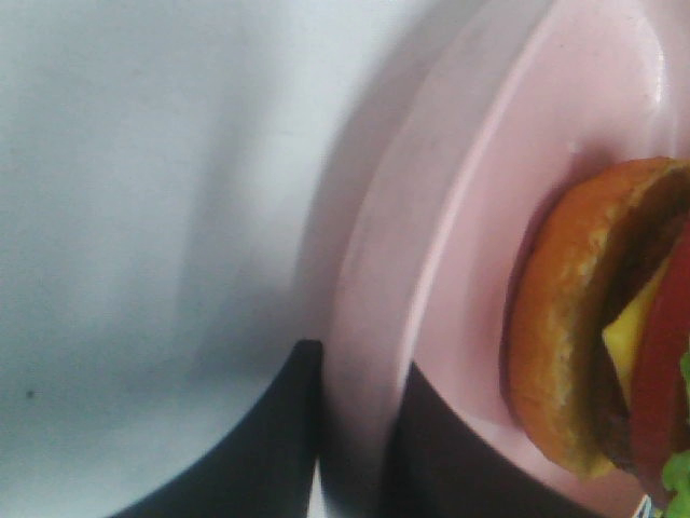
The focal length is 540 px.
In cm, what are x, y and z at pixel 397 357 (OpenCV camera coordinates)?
(0.8, 1.8, 8.2)

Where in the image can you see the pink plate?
(454, 215)

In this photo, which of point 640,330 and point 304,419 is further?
point 640,330

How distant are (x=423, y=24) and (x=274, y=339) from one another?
83mm

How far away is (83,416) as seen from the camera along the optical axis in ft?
0.33

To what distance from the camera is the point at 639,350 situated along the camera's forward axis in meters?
0.13

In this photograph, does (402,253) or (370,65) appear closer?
(402,253)

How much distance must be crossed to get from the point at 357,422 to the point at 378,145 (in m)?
0.07

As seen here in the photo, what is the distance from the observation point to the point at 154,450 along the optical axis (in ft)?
0.36

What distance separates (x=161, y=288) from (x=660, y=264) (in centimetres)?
11.7

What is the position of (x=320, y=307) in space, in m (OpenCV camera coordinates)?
(-0.006, 0.017, 0.130)

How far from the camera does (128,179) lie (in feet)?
0.32

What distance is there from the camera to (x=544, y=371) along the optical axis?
14.1 cm

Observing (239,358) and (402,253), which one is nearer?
(402,253)

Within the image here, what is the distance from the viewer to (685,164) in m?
0.14

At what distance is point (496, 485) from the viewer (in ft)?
0.22

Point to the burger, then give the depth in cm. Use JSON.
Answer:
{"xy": [604, 325], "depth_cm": 13.8}

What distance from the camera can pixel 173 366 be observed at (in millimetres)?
109

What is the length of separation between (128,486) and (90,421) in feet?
0.06
